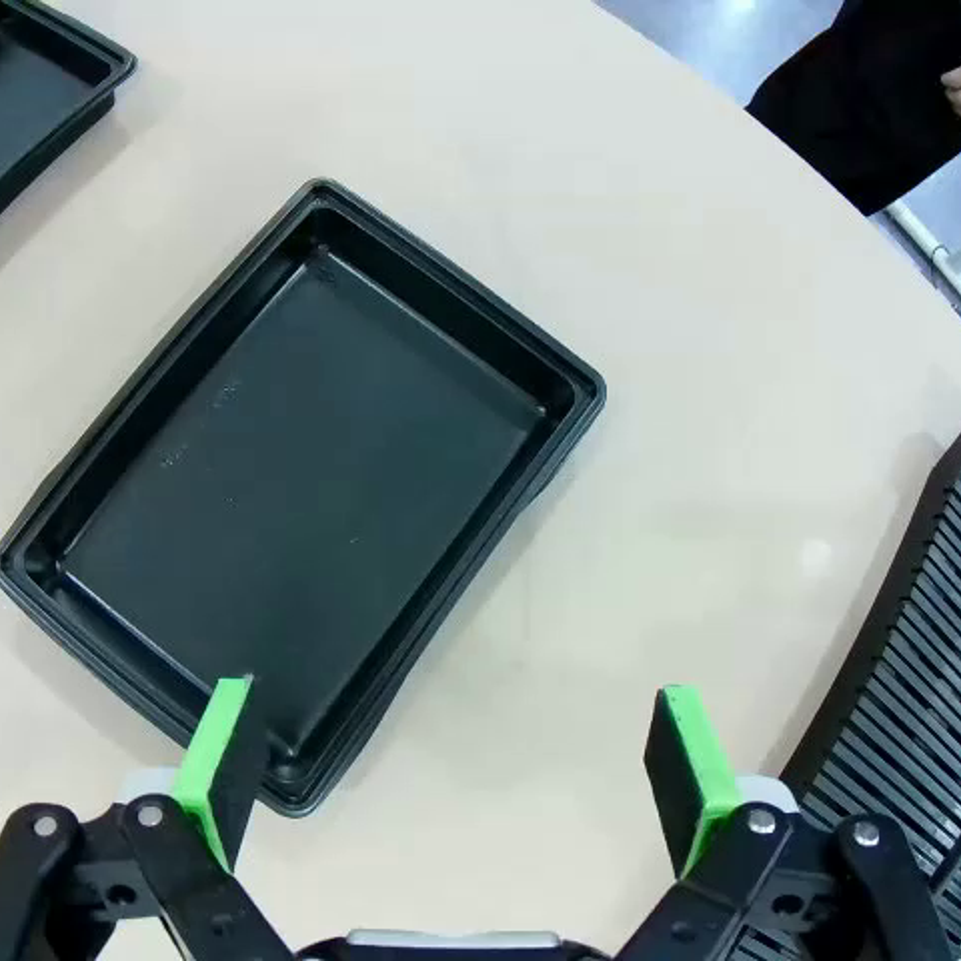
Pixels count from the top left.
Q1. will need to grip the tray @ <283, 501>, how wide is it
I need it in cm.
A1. My estimate is 13.4 centimeters.

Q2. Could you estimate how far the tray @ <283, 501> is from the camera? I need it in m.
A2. Roughly 0.260 meters.

